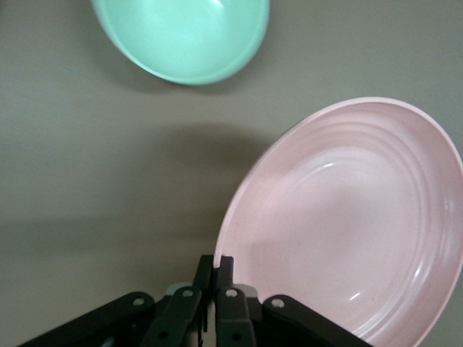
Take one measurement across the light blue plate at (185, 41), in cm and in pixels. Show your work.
Physical size ≈ 12.4 cm
Edge pixels: (113, 42), (261, 42)
Size in pixels = 261 - 113 = 148 px
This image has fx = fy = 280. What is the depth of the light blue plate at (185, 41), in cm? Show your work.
Distance = focal length × physical size / size in pixels = 280 × 12.4 / 148 = 23.5 cm
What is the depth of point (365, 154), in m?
0.174
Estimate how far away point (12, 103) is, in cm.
24.6
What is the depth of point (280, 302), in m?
0.110
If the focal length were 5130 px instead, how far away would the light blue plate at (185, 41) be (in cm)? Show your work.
Distance = focal length × physical size / size in pixels = 5130 × 12.4 / 148 = 429.8 cm
